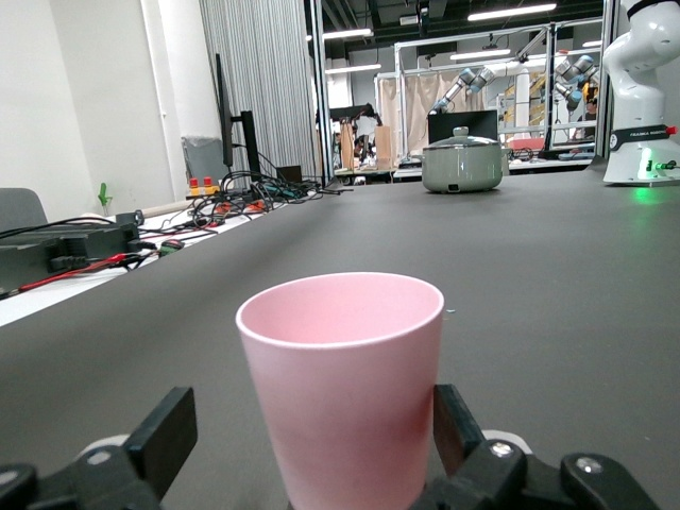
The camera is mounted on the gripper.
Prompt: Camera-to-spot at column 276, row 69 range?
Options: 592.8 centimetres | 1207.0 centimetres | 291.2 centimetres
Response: 291.2 centimetres

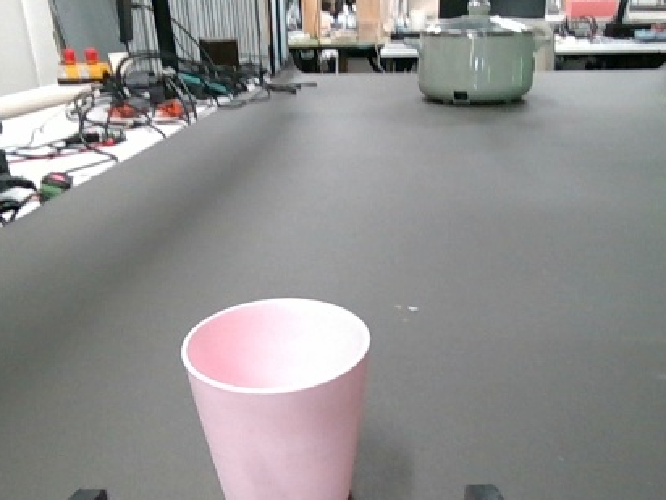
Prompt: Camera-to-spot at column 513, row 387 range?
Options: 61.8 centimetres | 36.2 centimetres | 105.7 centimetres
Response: 36.2 centimetres

